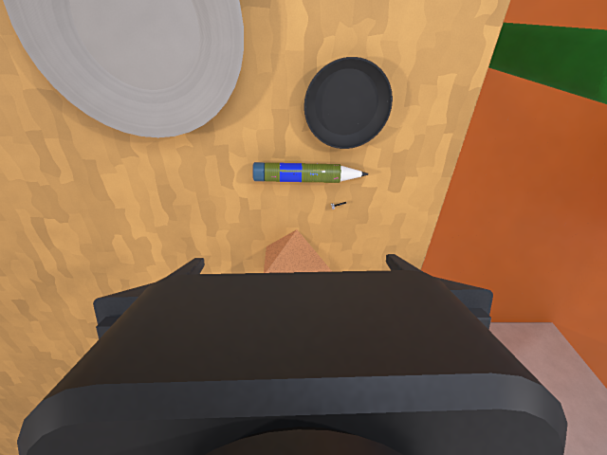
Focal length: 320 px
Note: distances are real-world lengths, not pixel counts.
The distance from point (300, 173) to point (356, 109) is 7.8 cm.
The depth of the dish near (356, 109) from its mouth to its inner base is 1.0 cm.
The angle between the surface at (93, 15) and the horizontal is 0 deg.
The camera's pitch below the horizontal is 55 deg.
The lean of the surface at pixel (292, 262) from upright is 41 deg.
